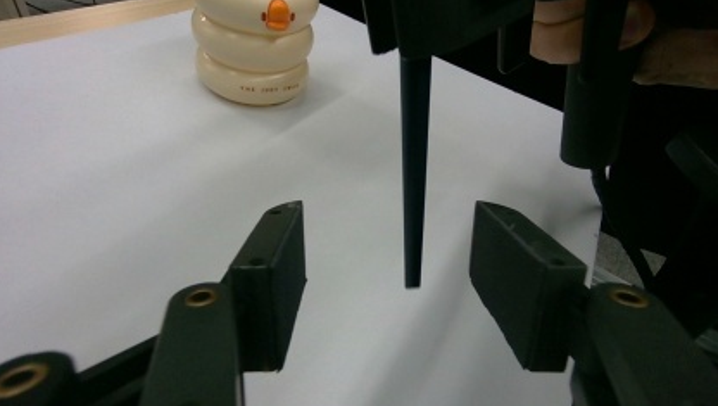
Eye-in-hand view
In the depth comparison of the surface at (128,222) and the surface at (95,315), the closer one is the surface at (95,315).
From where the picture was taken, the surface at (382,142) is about 34 centimeters away.
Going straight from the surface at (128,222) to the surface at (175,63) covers 20 centimeters.
